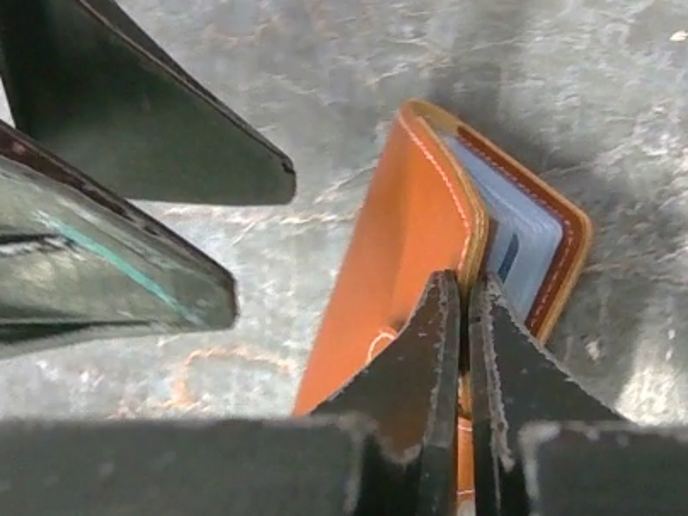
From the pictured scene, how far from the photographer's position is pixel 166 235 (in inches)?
6.27

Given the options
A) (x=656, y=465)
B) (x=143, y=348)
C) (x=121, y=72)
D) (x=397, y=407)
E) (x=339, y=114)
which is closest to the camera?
(x=656, y=465)

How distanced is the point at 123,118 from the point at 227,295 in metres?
0.077

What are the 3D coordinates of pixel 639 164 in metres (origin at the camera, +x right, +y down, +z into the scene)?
(0.068, -0.021, 0.159)

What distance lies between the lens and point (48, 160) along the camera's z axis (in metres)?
0.152

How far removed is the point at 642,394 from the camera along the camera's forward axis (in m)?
0.162

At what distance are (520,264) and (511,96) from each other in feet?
0.191

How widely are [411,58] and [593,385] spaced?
0.104 meters

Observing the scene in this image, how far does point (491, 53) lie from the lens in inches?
7.40

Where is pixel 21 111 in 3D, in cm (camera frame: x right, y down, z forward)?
(-8.6, -4.1, 21.6)

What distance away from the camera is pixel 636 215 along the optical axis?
0.161 m

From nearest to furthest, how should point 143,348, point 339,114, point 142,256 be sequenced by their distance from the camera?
1. point 142,256
2. point 339,114
3. point 143,348

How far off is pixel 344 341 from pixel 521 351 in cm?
10.4

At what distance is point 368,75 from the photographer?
22.1cm

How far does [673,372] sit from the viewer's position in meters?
0.157

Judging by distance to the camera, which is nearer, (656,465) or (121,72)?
(656,465)

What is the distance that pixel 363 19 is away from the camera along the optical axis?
22.2cm

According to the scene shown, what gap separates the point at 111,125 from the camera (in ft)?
0.700

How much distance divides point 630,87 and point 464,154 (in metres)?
0.042

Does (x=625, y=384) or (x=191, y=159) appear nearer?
(x=625, y=384)

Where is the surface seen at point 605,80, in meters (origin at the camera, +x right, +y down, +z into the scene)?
(0.062, -0.042, 0.164)

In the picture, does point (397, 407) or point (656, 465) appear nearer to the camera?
point (656, 465)

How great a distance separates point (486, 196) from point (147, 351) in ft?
0.677
